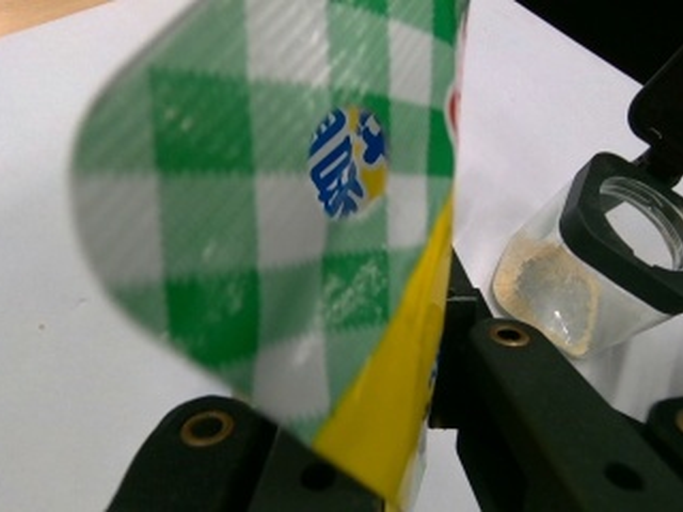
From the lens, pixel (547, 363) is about 3 in away.
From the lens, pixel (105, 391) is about 8 in away.
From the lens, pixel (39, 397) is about 7 in away.
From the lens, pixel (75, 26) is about 12 in away.
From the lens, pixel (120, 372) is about 8 in away.
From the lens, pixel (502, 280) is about 11 in away.
